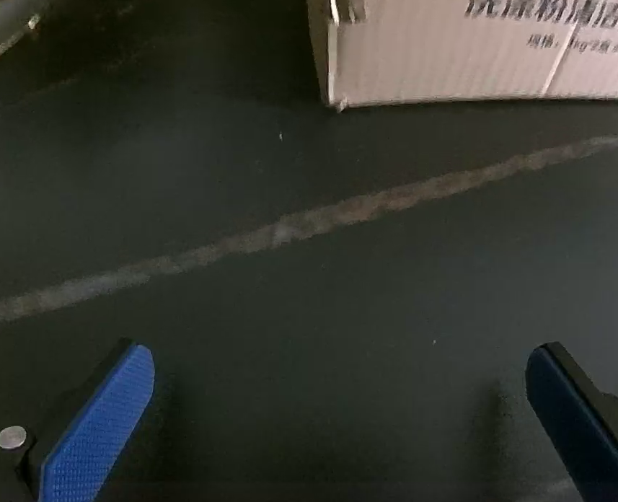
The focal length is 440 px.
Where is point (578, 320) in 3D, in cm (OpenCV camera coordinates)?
(9.0, 2.5, 12.9)

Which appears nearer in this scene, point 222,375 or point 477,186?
point 222,375

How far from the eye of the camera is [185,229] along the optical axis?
0.15 meters

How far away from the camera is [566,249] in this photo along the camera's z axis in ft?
0.47

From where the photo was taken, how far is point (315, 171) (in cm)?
16.5

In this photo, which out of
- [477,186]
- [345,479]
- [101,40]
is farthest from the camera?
[101,40]

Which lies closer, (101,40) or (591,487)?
(591,487)

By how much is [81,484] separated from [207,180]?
0.12m

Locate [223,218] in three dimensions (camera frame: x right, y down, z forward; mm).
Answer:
(-31, -11, 157)

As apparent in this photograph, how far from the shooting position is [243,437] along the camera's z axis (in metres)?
0.12

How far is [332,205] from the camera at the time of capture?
15.7 centimetres

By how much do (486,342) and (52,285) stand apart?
0.15 m

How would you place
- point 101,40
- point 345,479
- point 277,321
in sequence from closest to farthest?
1. point 345,479
2. point 277,321
3. point 101,40

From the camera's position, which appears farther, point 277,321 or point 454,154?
point 454,154

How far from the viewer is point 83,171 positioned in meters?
0.17

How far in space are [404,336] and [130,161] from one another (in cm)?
12.8

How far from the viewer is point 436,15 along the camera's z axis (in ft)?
0.45

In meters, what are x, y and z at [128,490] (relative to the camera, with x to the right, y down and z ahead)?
(-0.054, 0.072, 0.111)

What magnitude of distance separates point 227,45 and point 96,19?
11.5 cm

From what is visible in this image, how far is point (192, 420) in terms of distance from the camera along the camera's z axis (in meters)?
0.12

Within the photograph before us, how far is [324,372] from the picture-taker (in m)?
0.13

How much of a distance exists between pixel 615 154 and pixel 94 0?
1.124 ft
